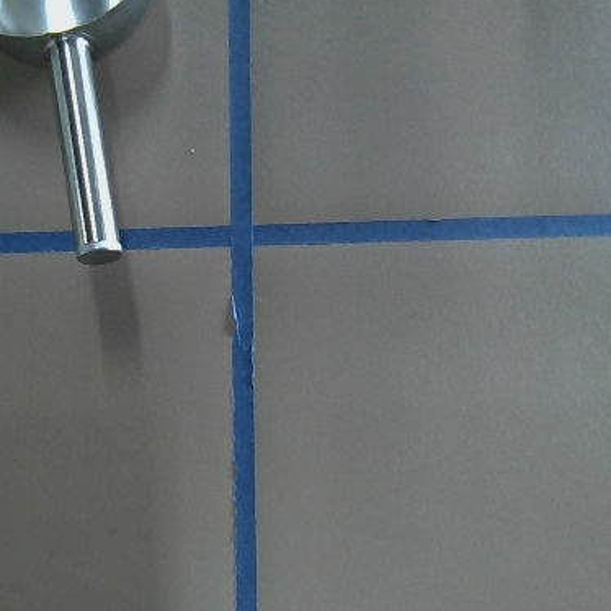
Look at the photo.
Measured across, the metal rod comes to 0.017 m.
Tip to tip, the metal rod measures about 0.098 m.
The 3D distance between the metal rod seen at [95, 229] and the metal scoop seen at [59, 25] comes to 0.107 m.
